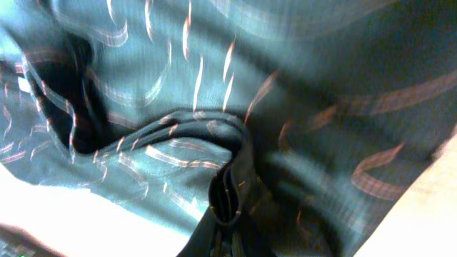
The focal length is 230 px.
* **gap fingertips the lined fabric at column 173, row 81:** 66 millimeters.
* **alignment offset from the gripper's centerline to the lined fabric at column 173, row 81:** 26 millimeters to the left; 44 millimeters up.
